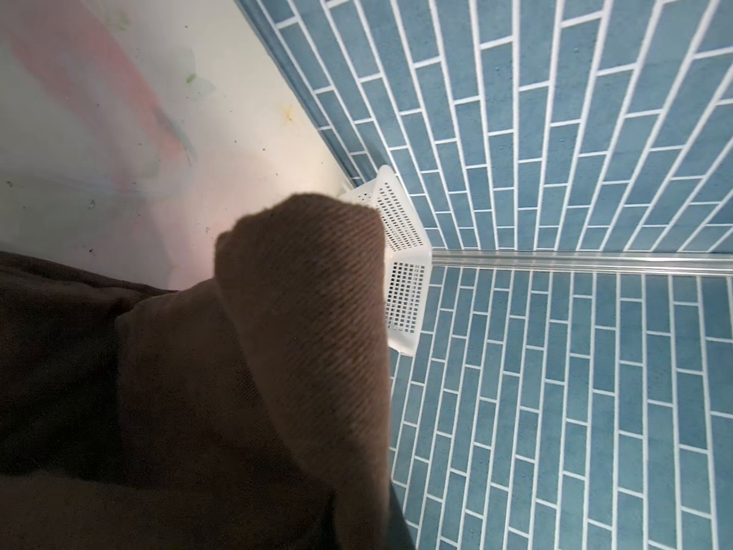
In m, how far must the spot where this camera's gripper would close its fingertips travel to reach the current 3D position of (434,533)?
0.718

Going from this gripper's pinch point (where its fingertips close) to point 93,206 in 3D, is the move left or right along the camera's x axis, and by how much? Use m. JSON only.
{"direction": "left", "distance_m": 0.230}

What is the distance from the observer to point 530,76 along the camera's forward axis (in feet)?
1.333

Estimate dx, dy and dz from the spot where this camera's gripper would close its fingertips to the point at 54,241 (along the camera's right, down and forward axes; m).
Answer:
(-0.244, -0.082, 0.150)

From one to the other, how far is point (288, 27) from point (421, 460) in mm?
781

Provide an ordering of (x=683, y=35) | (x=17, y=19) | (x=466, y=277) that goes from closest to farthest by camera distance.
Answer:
(x=17, y=19), (x=683, y=35), (x=466, y=277)

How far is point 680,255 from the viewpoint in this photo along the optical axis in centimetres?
62.9

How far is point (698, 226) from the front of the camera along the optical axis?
0.555 meters

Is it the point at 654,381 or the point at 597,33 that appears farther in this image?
the point at 654,381

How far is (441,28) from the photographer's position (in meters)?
0.383

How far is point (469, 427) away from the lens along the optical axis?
2.218 feet

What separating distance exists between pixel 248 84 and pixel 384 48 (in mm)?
179

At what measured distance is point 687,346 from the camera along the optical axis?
0.592m

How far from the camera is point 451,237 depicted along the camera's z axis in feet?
2.584

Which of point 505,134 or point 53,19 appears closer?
point 53,19

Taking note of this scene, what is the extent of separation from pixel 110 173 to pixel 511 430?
0.764 metres

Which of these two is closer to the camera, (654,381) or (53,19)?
(53,19)

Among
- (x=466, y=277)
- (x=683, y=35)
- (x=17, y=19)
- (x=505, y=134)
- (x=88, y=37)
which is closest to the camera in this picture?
(x=17, y=19)

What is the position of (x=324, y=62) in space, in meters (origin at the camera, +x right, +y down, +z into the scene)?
(-0.060, -0.276, 0.451)

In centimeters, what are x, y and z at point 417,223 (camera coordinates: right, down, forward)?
(11.0, -10.1, 69.0)

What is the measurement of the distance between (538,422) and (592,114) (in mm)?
531

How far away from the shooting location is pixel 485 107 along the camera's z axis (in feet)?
1.500

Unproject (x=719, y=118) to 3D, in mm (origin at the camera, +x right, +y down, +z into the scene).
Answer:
(425, -175, 397)

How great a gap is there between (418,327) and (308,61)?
524mm

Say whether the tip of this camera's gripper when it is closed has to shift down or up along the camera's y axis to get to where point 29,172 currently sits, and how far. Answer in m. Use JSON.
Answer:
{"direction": "up", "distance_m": 0.128}

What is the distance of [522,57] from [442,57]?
0.307ft

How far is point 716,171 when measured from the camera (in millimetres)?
457
